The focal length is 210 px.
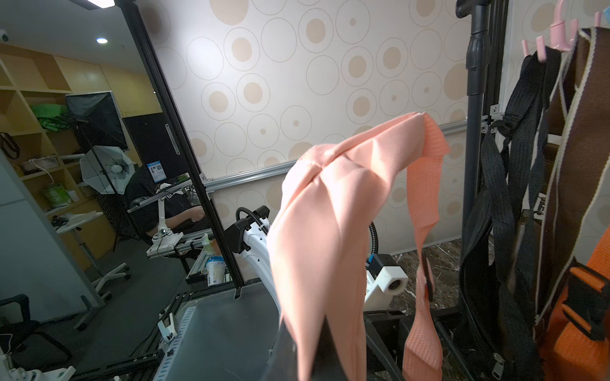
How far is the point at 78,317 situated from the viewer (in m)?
2.066

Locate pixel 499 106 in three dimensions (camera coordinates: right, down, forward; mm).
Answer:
(654, -257, 710)

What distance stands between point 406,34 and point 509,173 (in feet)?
1.752

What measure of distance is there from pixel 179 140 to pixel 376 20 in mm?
685

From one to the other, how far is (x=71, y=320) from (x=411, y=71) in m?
3.287

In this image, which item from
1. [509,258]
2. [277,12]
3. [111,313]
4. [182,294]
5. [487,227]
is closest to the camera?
[509,258]

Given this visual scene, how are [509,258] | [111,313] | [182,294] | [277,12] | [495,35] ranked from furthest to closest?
1. [111,313]
2. [182,294]
3. [495,35]
4. [277,12]
5. [509,258]

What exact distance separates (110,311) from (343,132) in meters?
2.712

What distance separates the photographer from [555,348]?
0.886ft

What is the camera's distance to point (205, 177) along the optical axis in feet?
2.385

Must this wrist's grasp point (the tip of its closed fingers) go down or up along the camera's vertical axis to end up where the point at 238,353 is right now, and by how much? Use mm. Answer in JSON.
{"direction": "down", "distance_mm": 403}

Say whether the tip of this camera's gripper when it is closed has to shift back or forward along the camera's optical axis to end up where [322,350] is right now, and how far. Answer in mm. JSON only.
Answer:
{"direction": "back", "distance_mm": 29}

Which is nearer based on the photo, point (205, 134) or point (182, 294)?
point (205, 134)

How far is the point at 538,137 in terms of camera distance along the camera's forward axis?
27.3 cm

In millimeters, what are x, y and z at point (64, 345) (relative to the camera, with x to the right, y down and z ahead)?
(-2011, 1224, 1781)

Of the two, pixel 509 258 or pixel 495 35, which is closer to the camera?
pixel 509 258

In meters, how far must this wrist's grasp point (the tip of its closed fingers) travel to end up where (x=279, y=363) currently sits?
0.034

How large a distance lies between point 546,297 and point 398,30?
68.3cm

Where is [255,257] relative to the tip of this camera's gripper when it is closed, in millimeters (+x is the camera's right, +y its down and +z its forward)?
(-116, 101, 415)

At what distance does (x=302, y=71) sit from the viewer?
651mm

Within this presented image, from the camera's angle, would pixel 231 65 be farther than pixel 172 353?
No

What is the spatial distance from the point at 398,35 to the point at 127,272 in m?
3.393

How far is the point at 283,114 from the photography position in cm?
68.6

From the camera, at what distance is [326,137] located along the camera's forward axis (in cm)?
72.3

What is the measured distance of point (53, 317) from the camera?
2.066 meters

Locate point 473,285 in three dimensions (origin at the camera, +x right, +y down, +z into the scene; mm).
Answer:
(295, 156, 370)

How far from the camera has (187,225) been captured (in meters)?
1.440
